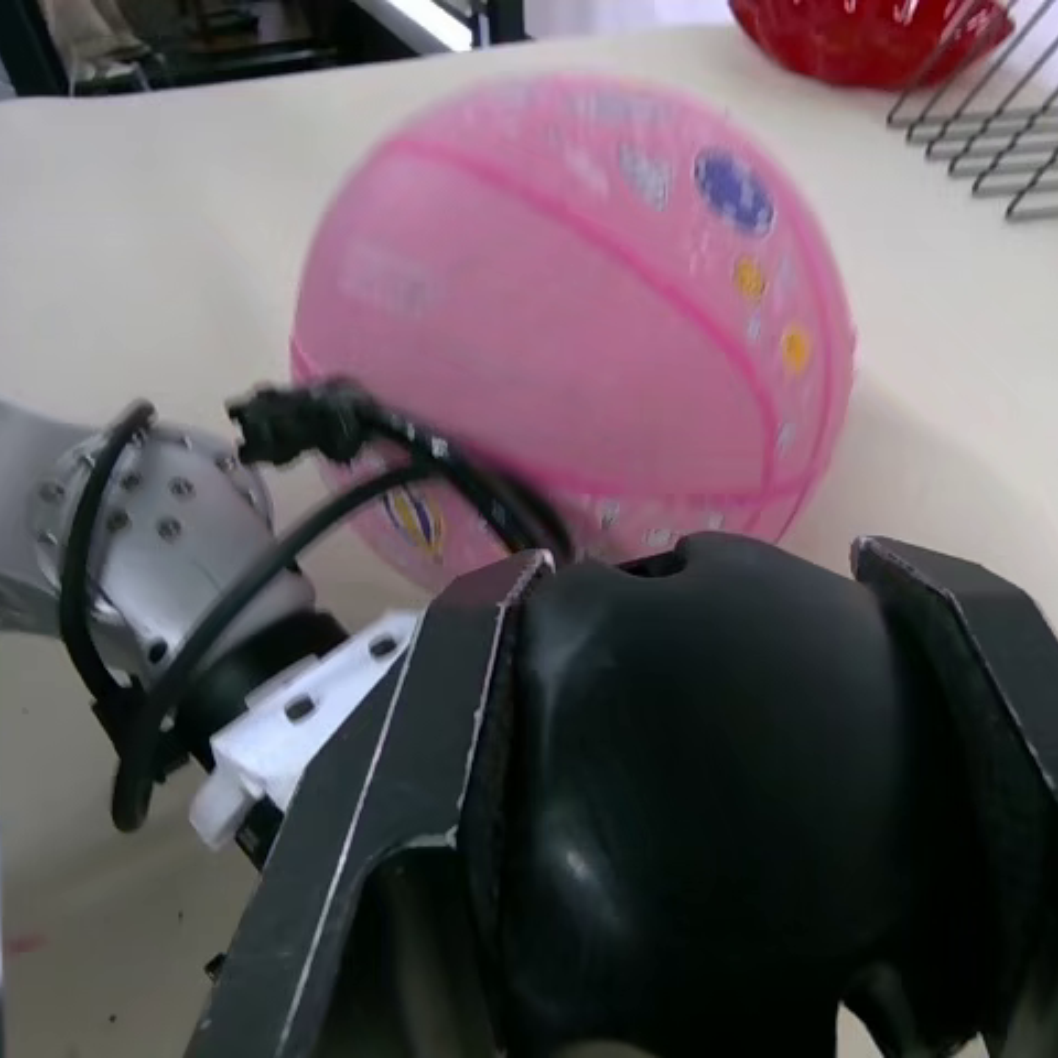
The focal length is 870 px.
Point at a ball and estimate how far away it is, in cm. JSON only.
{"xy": [567, 270], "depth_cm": 21.9}
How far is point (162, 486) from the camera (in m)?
0.231
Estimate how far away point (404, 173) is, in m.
0.231
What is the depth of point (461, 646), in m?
0.070
